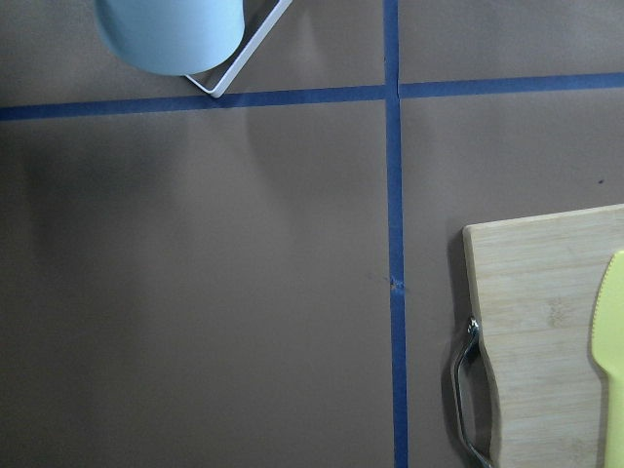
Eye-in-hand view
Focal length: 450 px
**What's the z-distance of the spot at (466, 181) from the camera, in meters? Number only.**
0.305

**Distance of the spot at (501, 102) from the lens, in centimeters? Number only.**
30.2

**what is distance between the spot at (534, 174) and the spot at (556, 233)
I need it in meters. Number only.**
0.042

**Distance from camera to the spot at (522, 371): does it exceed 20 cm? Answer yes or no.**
Yes

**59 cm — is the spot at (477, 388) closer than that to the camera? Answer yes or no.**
Yes

